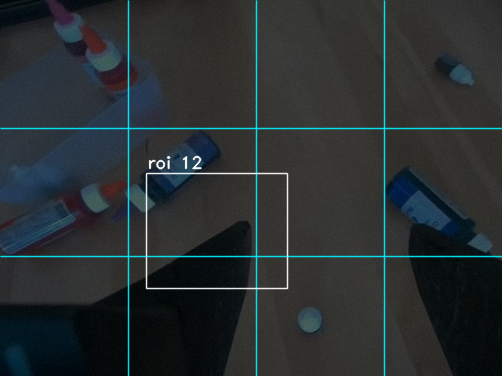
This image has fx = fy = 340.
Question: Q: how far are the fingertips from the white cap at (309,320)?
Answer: approximately 16.0 cm

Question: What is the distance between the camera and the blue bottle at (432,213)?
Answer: approximately 28.4 cm

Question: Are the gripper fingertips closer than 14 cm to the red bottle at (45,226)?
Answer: no

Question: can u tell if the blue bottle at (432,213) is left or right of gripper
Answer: right

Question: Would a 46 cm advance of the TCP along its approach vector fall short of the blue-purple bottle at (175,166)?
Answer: no

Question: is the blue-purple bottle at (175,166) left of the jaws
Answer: yes

